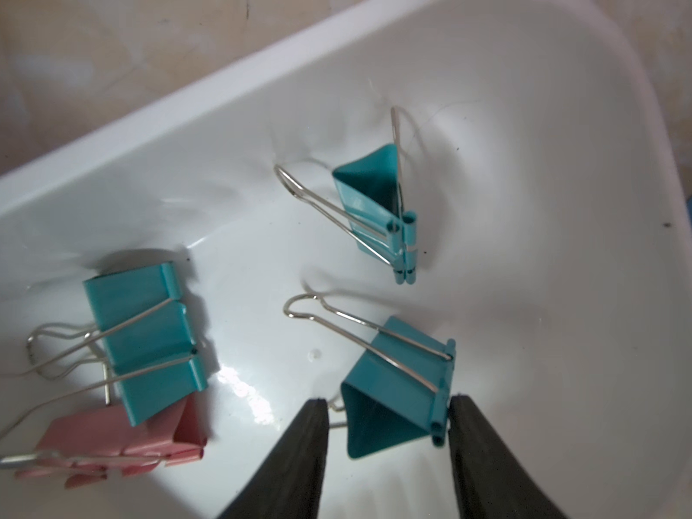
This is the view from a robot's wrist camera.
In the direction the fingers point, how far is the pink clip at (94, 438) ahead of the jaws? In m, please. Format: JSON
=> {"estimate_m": 0.006}
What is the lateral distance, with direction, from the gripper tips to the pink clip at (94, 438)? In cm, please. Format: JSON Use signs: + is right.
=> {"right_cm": -11.1}
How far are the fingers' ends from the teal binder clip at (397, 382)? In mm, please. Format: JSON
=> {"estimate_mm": 12}
